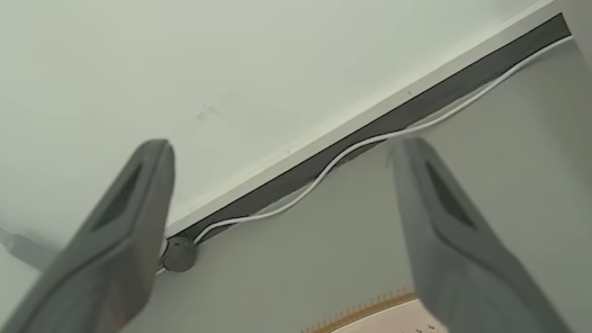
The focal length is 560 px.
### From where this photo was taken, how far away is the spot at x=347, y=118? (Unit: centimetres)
75.3 centimetres

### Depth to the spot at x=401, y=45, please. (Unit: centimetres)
68.2 centimetres

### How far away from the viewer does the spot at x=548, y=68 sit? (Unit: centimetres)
66.3 centimetres

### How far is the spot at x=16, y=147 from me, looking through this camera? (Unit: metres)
0.748 metres

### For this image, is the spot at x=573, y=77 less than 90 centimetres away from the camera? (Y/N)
Y

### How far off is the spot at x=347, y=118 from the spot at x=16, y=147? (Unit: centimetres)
45.9 centimetres

